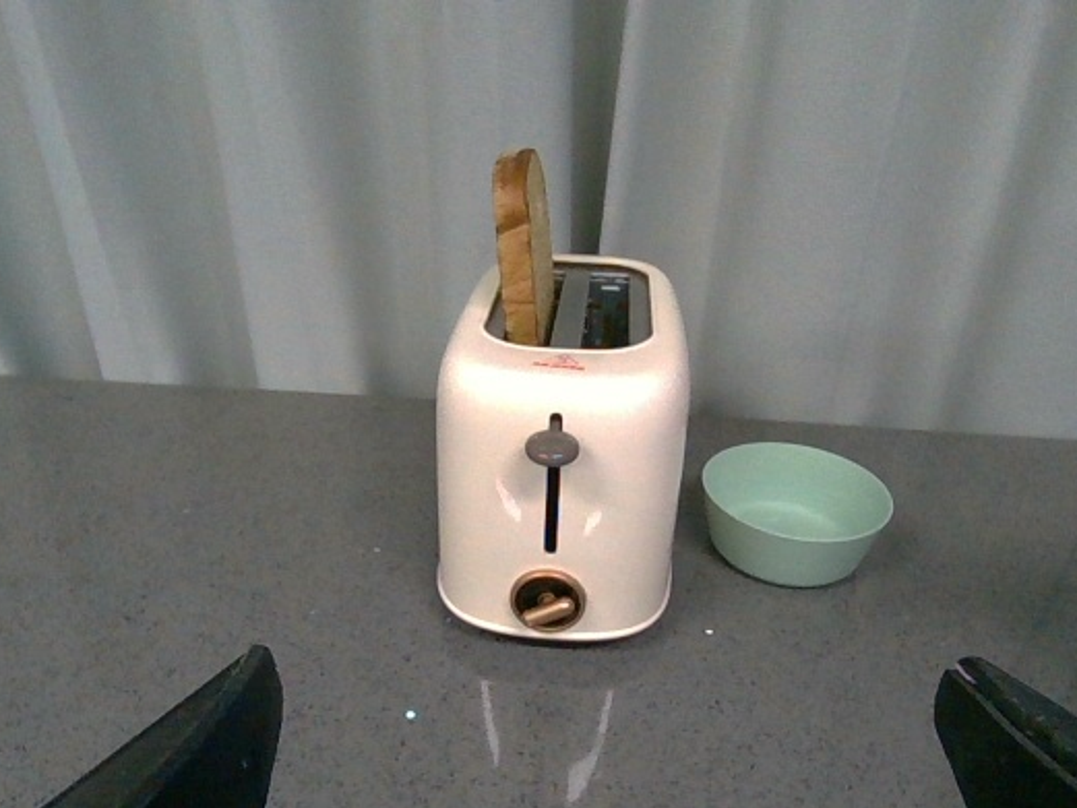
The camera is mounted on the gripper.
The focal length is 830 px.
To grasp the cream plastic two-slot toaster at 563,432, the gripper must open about 12 cm.
